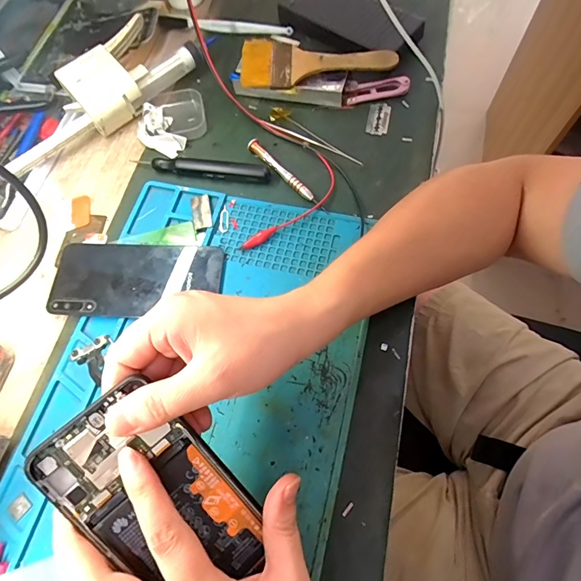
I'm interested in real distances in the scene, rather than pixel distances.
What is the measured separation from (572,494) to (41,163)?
1.962ft

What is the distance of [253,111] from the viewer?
433mm

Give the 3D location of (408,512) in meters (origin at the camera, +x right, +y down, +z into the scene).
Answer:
(0.147, 0.277, 0.473)

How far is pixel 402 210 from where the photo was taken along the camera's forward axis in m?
0.283

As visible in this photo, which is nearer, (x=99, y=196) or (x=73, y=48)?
(x=99, y=196)

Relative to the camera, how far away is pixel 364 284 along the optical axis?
0.249 metres

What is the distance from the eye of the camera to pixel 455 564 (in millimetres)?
420

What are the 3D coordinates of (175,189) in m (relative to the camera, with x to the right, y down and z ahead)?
(-0.117, -0.103, 0.387)

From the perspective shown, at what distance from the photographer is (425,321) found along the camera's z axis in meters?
0.573

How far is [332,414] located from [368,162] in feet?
0.824

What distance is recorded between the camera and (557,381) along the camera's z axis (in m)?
0.494

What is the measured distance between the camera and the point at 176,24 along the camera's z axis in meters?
0.493

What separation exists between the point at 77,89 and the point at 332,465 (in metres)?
0.430

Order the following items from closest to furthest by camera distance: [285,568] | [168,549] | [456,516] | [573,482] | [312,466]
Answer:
[168,549], [285,568], [312,466], [573,482], [456,516]

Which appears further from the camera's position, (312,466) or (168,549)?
(312,466)

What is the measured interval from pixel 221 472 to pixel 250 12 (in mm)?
590

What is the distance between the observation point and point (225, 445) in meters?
0.295

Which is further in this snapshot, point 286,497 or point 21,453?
point 21,453

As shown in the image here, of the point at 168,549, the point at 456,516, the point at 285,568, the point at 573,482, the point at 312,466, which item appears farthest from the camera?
the point at 456,516

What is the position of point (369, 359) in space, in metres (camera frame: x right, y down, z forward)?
(0.065, 0.057, 0.313)

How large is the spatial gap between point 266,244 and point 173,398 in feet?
0.644

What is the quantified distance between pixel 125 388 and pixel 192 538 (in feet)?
0.286

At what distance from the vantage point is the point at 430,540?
44.6 centimetres
